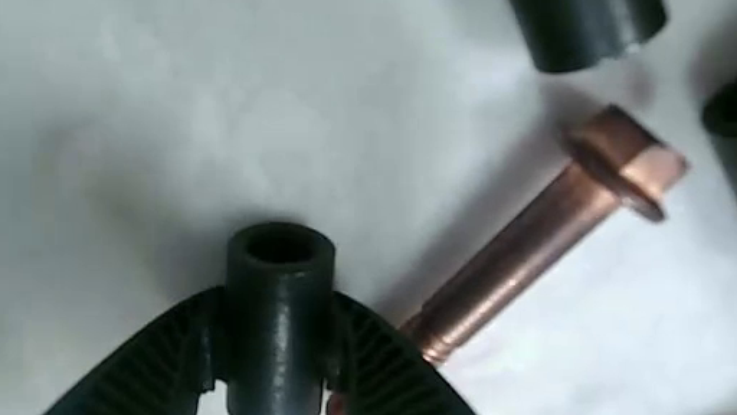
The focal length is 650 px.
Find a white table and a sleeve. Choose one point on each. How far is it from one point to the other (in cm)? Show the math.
White table: at (41, 92), depth ~ 13.6 cm
Sleeve: at (278, 294), depth ~ 12.1 cm
Difference in the image plane ~ 6.5 cm
Depth difference = 13.6 - 12.1 = 1.5 cm
Total distance = sqrt(difference in the image plane**2 + depth difference**2) = sqrt(6.5**2 + 1.5**2) = 6.7 cm
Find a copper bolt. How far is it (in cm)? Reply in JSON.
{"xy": [544, 244], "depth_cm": 12.8}
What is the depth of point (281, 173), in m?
0.141
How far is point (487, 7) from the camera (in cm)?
12.2
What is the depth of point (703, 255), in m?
0.140
